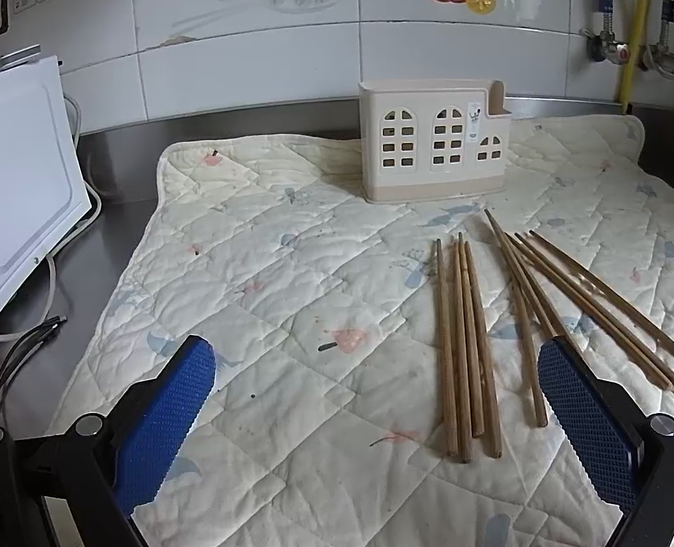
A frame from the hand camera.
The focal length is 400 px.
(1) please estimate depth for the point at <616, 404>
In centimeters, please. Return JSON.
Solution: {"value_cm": 7}
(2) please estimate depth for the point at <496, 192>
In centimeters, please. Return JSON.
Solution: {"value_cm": 49}
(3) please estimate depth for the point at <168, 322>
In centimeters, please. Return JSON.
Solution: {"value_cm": 33}
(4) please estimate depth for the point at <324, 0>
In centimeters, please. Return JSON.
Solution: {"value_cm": 45}
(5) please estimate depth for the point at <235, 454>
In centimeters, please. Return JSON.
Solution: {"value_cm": 23}
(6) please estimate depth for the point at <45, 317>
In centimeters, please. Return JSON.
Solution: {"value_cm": 34}
